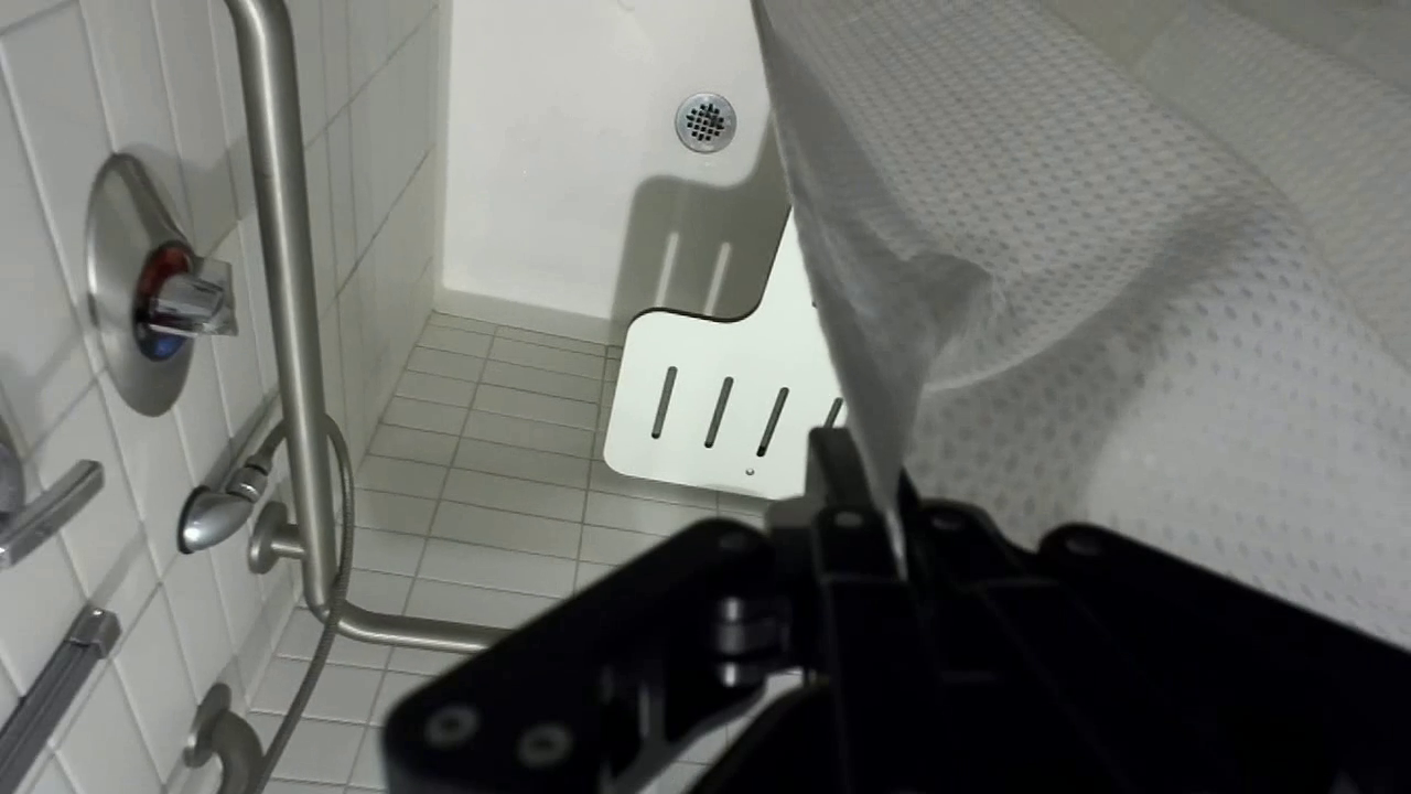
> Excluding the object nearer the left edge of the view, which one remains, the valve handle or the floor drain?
the floor drain
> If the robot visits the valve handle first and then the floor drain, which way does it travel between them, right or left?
right
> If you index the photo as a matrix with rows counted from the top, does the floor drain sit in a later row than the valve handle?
no
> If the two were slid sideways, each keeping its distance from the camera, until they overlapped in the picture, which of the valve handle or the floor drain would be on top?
the valve handle
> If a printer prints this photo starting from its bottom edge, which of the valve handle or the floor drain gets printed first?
the valve handle
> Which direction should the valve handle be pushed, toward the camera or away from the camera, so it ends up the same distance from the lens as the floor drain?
away from the camera
